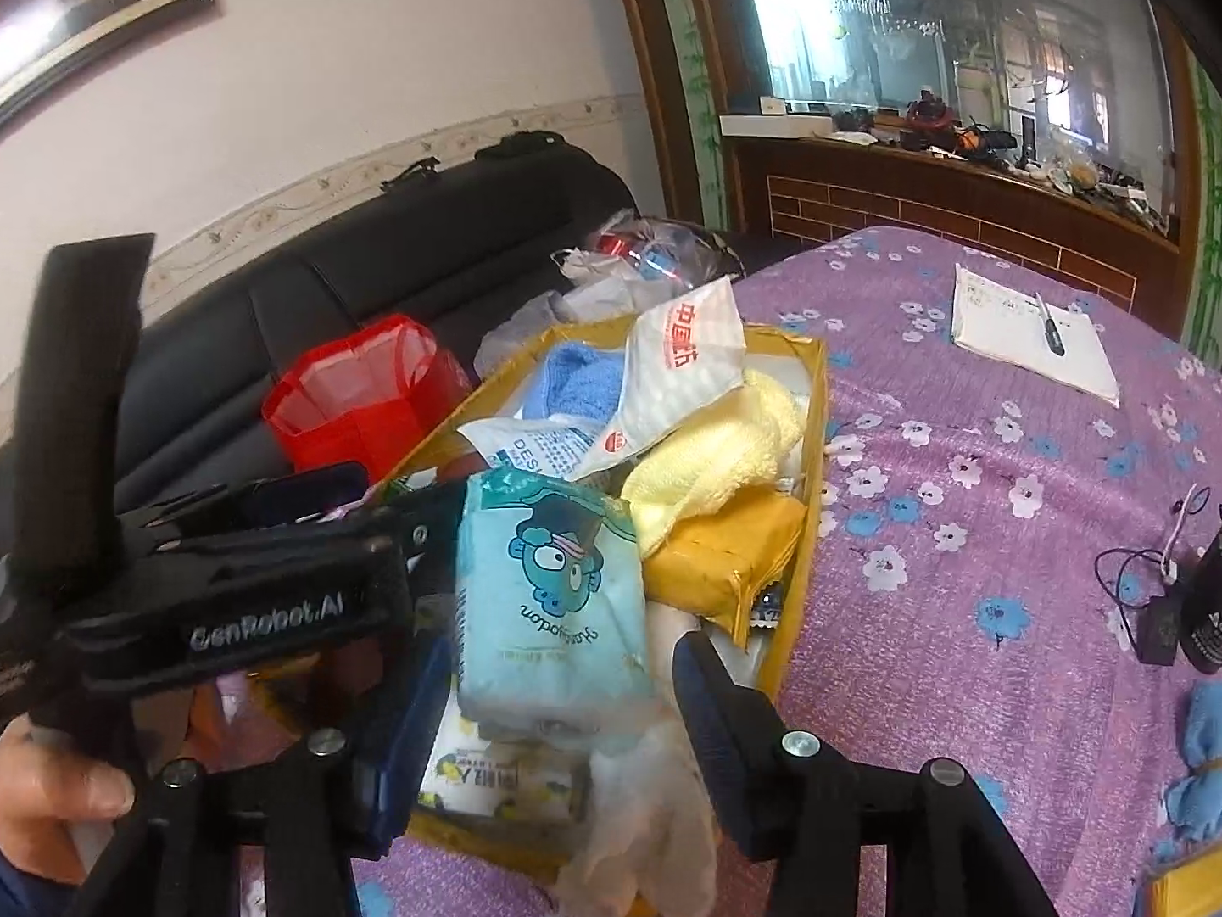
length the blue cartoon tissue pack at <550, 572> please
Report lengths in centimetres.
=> About 7.5 cm
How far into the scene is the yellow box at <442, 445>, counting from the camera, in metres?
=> About 0.283 m
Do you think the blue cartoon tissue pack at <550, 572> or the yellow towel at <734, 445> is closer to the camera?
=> The blue cartoon tissue pack
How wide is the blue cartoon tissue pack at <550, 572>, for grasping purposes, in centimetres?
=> About 5.0 cm
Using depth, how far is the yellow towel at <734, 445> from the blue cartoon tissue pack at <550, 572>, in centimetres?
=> About 7.0 cm
